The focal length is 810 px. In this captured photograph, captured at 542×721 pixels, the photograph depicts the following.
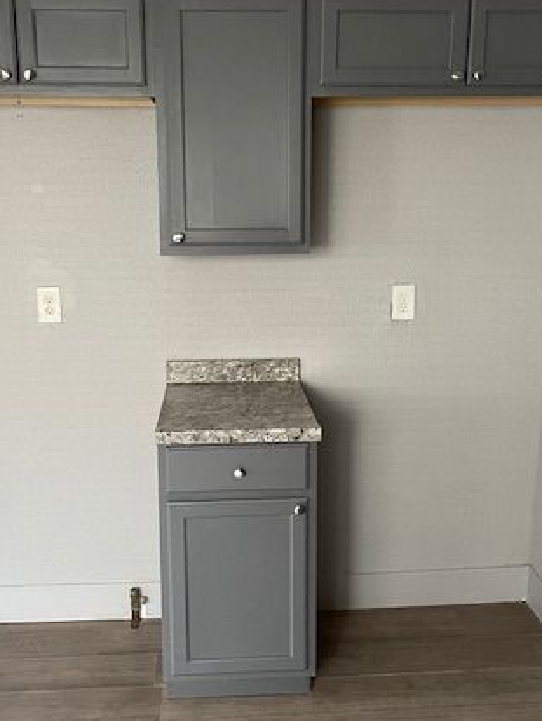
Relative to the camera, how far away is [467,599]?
3148mm

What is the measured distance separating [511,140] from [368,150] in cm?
49

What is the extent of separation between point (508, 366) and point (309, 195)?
102cm

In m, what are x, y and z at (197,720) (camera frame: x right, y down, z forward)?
(-0.22, 1.10, 2.46)

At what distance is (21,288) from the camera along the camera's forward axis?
2792 mm

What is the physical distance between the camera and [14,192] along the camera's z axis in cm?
272

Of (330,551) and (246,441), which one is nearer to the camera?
(246,441)

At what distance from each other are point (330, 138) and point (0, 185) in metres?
1.12

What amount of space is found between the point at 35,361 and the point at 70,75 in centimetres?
99

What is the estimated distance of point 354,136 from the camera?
9.06 feet

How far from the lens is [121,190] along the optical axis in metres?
2.74

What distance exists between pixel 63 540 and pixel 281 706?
3.30 feet

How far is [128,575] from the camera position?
3026mm

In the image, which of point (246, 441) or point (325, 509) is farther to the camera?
point (325, 509)

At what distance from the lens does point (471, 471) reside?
305 cm

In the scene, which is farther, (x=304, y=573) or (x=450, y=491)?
(x=450, y=491)

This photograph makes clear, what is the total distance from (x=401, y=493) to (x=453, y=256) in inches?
35.1

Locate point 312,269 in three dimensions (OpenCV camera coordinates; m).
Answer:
(0.15, -0.32, 2.85)

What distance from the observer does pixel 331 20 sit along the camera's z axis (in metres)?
2.40

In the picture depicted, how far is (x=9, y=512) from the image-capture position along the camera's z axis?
2.95 m

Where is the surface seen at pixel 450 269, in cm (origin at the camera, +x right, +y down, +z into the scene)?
(63, -32, 289)
